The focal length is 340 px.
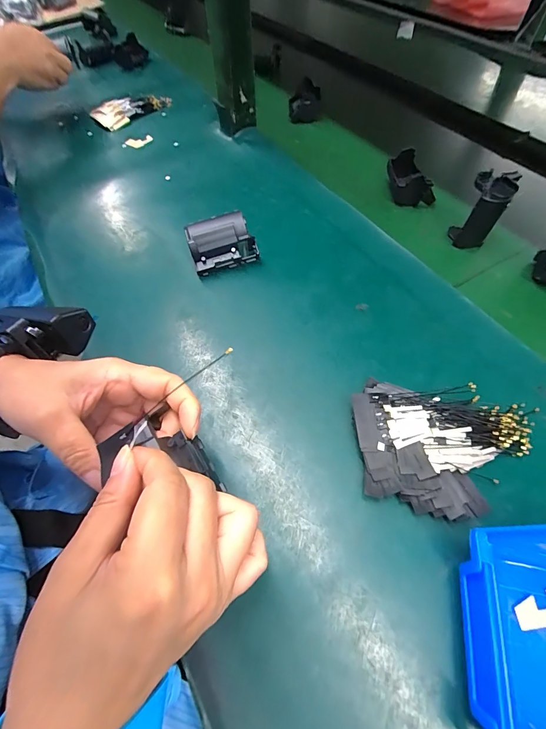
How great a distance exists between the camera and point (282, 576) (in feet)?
0.721

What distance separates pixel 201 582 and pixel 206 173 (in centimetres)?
47.8

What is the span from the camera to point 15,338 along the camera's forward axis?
0.752 ft

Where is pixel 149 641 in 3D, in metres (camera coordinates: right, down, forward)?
(-0.044, 0.099, 0.120)

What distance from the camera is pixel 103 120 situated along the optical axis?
54.5 centimetres

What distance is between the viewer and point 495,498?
234mm

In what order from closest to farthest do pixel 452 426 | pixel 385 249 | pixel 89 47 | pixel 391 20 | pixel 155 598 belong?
pixel 155 598 < pixel 452 426 < pixel 385 249 < pixel 89 47 < pixel 391 20

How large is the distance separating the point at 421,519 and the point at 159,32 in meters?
1.151

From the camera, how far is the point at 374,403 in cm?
26.1

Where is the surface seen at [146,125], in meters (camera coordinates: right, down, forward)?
(-0.200, -0.379, 0.533)

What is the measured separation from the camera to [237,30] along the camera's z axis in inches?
16.70

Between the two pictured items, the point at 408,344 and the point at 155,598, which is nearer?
the point at 155,598

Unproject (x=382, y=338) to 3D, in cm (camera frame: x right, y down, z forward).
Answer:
(10.2, -2.4, 31.4)

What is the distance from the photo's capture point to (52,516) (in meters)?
0.298

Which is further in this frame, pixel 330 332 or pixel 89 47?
pixel 89 47

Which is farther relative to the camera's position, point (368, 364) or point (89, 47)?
point (89, 47)

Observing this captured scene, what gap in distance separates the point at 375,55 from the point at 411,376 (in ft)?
3.354

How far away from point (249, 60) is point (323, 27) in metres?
0.842

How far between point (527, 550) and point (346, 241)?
32.0 centimetres

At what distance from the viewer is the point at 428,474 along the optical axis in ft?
0.780

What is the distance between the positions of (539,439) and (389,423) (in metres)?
0.114

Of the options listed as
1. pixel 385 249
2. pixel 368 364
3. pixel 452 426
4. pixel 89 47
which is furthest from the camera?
pixel 89 47

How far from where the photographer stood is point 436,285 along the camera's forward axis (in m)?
0.344
